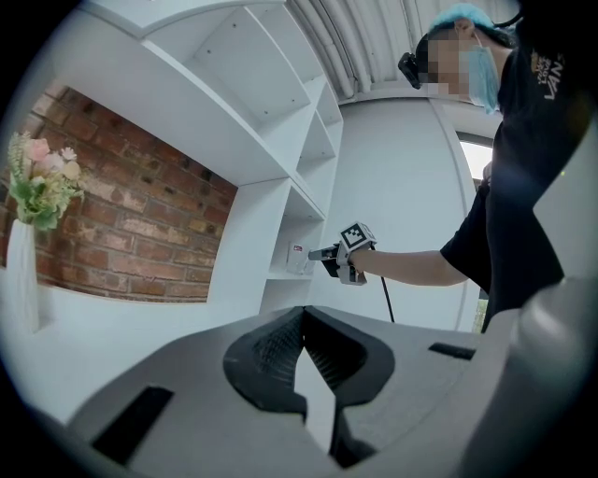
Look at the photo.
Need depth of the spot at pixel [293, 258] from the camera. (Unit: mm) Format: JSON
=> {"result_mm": 447}
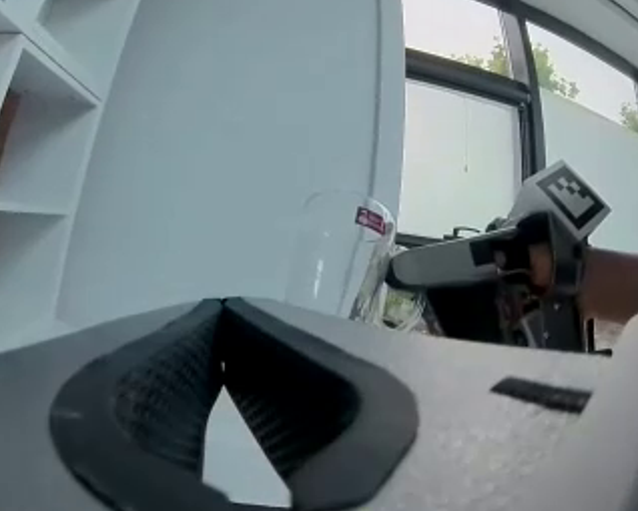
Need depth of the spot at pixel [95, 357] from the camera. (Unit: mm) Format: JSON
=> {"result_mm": 64}
